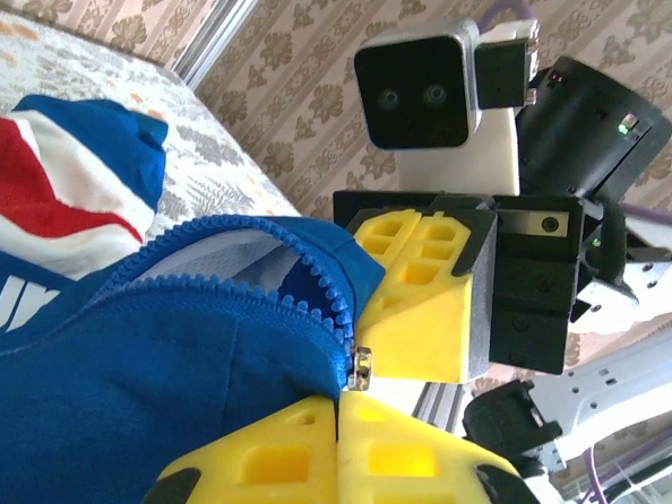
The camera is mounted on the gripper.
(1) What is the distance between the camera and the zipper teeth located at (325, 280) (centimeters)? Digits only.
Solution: 10.8
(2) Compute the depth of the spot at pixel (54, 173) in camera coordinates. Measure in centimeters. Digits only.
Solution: 35.8
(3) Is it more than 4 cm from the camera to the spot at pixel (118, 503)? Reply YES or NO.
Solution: YES
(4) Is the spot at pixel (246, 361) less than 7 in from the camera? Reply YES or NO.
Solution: YES
